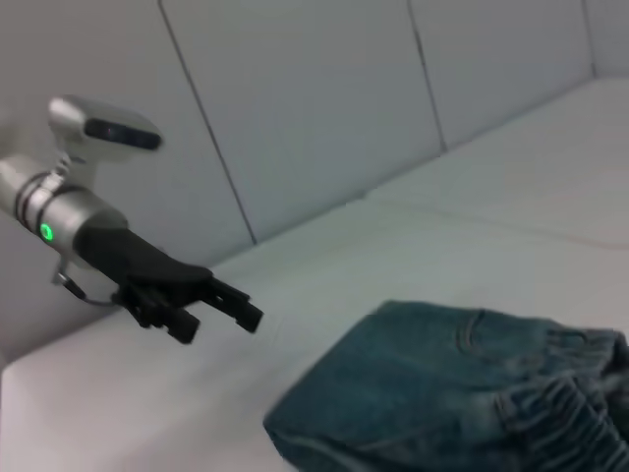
By my estimate, the spot at (32, 237) is 84 centimeters from the camera.
The picture puts the spot at (442, 150) at a depth of 113 centimeters.
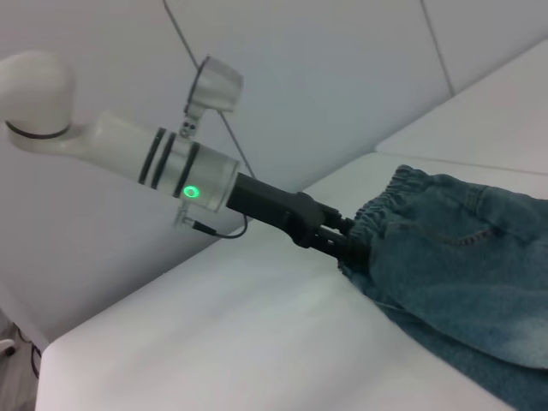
By my estimate, the spot at (305, 33) is 85 centimeters from the camera.
The picture puts the spot at (282, 37) at a depth of 83 centimeters.
